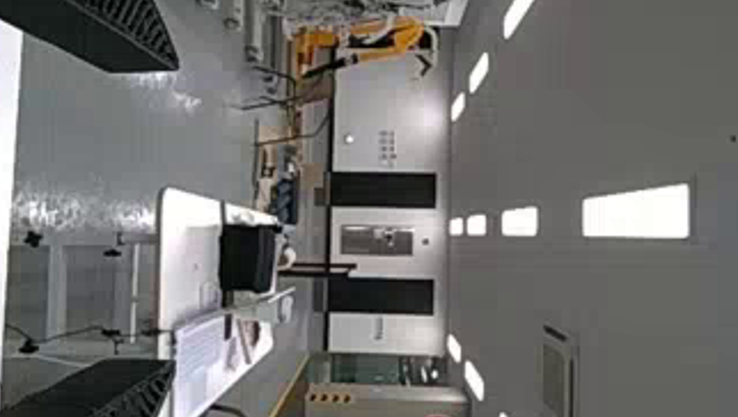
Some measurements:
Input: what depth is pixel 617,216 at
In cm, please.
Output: 317cm
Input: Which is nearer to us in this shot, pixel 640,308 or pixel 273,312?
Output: pixel 273,312
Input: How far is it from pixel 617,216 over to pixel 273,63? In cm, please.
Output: 355cm
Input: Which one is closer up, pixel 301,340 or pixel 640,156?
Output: pixel 640,156
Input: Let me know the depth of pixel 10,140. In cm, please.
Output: 55cm
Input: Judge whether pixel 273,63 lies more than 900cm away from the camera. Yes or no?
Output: no
